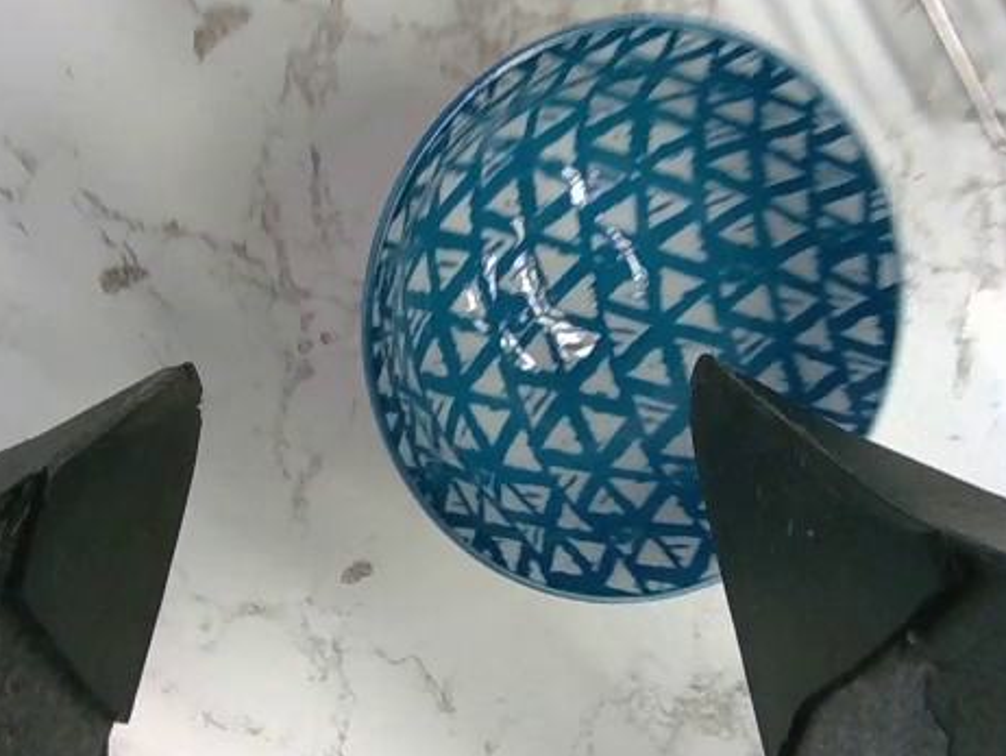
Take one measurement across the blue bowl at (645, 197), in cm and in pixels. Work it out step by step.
True size ≈ 11.5 cm
Opposite edges: (420, 502), (828, 100)
Size in pixels = √((828 − 420)² + (502 − 100)²) = 573 px
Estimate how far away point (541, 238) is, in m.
0.212
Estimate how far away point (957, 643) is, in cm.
7.1
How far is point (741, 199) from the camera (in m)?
0.205
